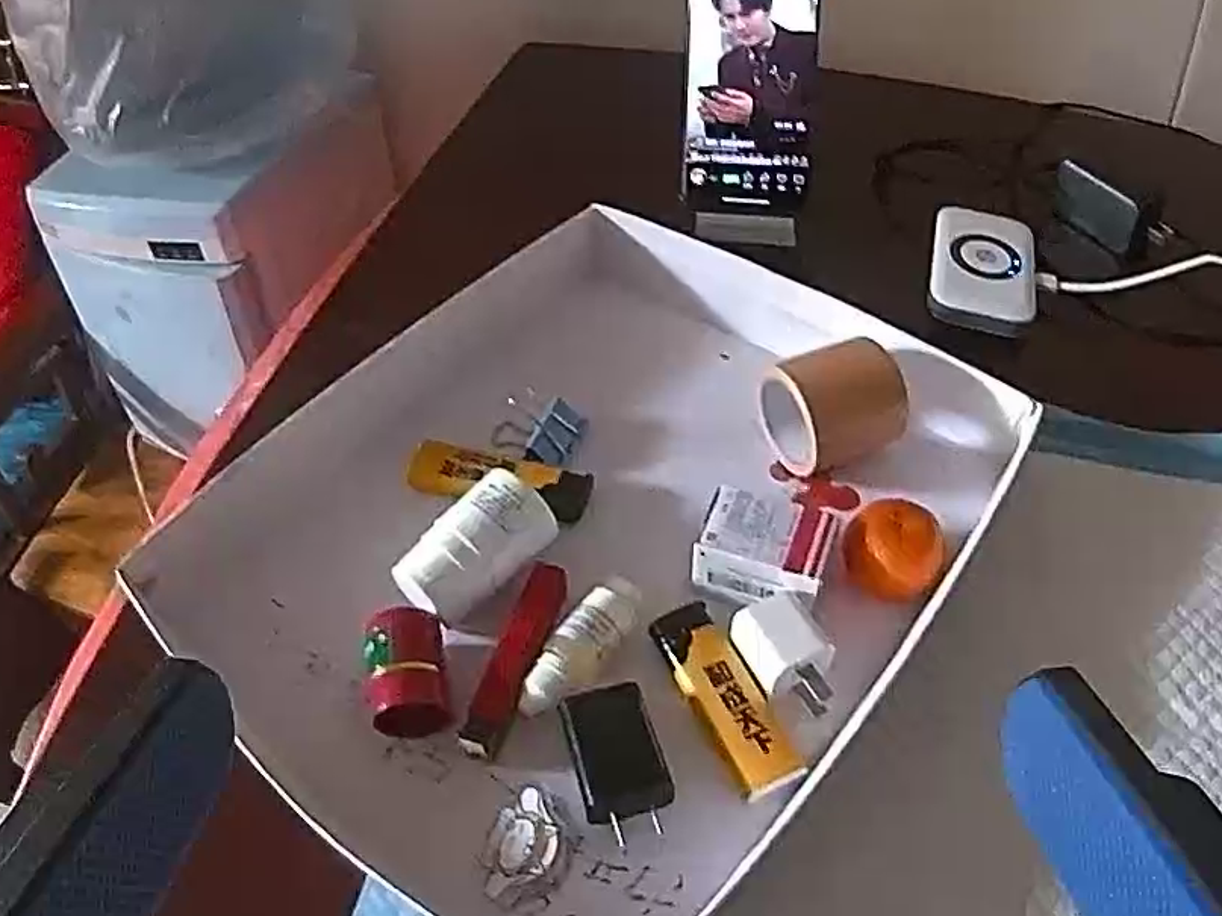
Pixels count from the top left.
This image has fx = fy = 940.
**Question:** If the picture were reflected across its vertical centre line, is the white bottle seen at 598,621 then to the right or left of the brown tape roll seen at 835,401?
Options: left | right
**Answer:** right

**Question:** If the photo were flipped upside down, which of the white bottle seen at 598,621 or the brown tape roll seen at 835,401 would end up nearer the top edge?
Options: the brown tape roll | the white bottle
**Answer:** the white bottle

**Question:** Suppose a calibration error shifted a marker from the white bottle seen at 598,621 to the brown tape roll seen at 835,401. In which direction is the shift, right or left?
Options: right | left
**Answer:** right

**Question:** To fix the centring error on the red can seen at 405,641, should the camera be rotated left or right?
Options: right | left
**Answer:** left

**Question:** If the red can seen at 405,641 were knocked straight sideways toward the closer of the photo's left and right edges, which edge would it head for, right or left?
Options: right | left
**Answer:** left

